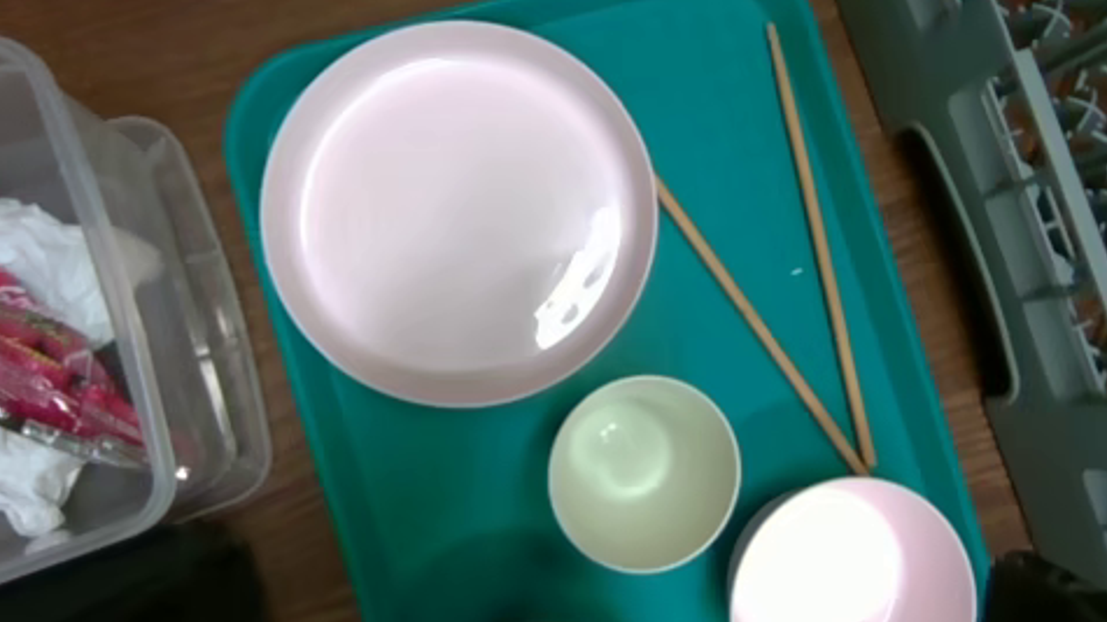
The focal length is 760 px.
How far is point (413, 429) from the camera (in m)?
0.368
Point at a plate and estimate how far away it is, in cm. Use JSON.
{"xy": [460, 213], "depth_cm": 37.2}
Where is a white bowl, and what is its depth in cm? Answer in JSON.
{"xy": [646, 460], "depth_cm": 37.8}
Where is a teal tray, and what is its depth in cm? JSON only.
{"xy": [469, 569], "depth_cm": 36.8}
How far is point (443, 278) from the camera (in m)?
0.371
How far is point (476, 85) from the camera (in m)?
0.366
